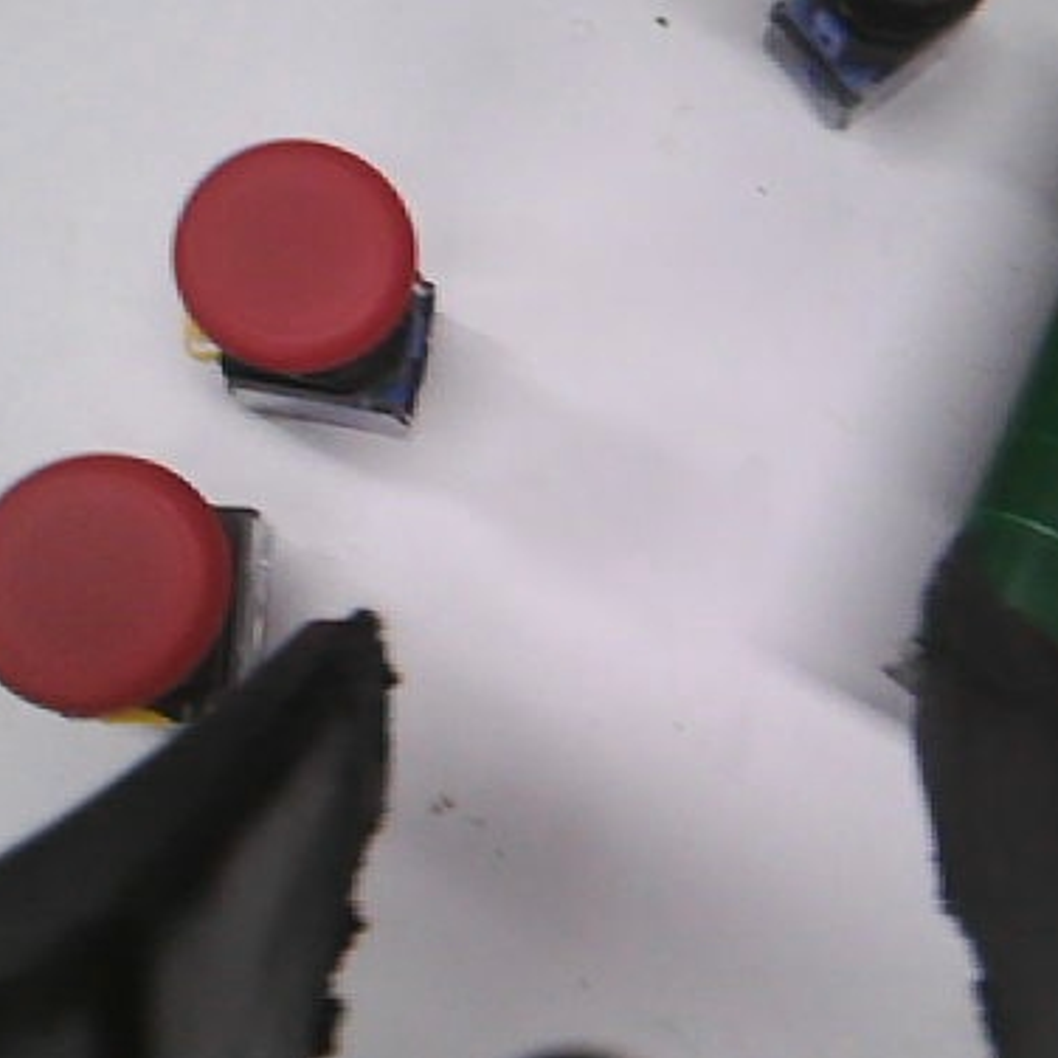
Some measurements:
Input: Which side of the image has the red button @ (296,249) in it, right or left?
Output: left
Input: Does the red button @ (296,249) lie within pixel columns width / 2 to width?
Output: no
